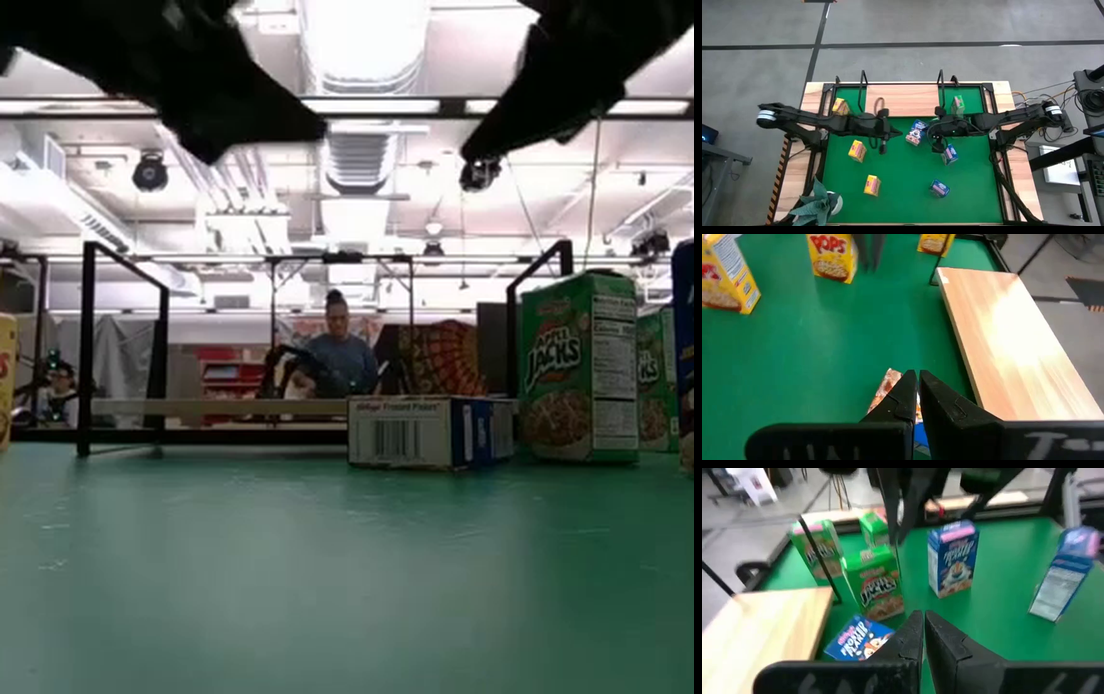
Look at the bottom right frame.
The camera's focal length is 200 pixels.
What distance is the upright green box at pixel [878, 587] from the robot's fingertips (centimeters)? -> 19.9
